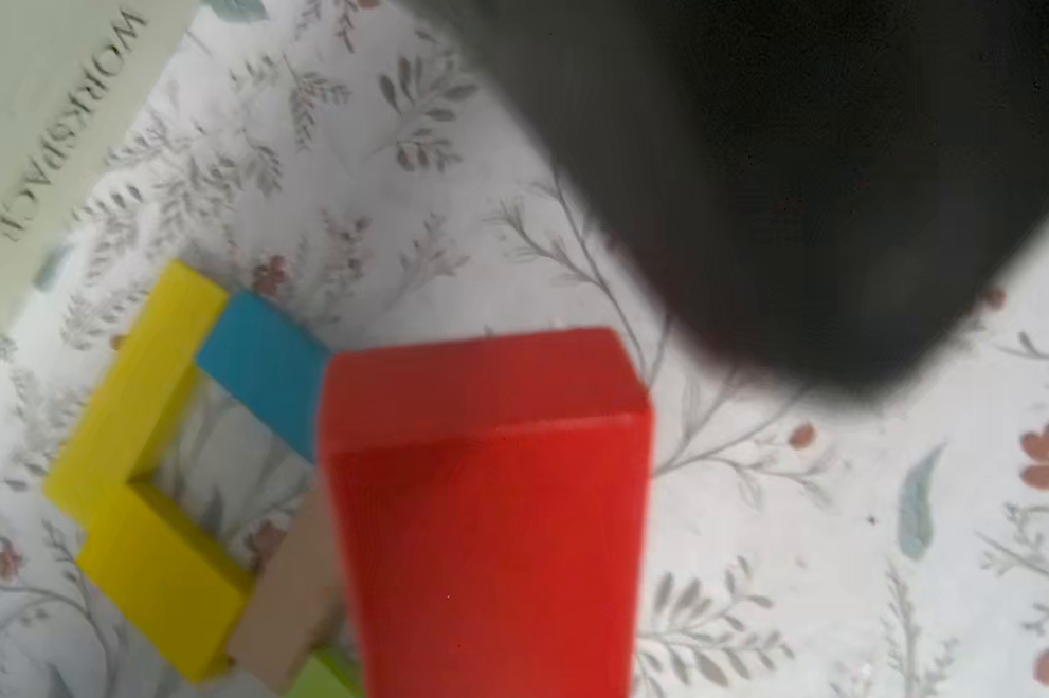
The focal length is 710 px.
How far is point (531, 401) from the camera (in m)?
0.07
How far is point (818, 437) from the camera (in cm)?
20.3
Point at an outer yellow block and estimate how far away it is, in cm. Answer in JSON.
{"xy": [163, 571], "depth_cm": 22.8}
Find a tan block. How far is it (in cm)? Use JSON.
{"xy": [297, 598], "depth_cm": 21.6}
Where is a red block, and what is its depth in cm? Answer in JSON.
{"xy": [481, 443], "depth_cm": 6.6}
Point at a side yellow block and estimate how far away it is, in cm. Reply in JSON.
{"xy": [121, 439], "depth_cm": 24.1}
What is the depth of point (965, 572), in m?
0.19
